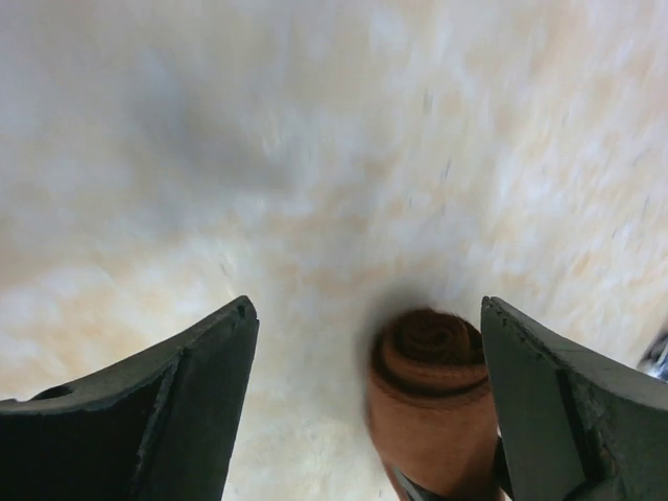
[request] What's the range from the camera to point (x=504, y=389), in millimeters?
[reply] 122 millimetres
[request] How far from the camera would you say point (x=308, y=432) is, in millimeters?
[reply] 252 millimetres
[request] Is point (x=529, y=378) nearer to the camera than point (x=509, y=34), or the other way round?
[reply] Point (x=529, y=378)
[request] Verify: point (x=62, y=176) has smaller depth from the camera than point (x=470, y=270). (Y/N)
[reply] Y
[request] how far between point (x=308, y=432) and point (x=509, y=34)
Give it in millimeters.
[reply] 232 millimetres
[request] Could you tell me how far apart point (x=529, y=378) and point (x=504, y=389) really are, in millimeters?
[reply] 22 millimetres
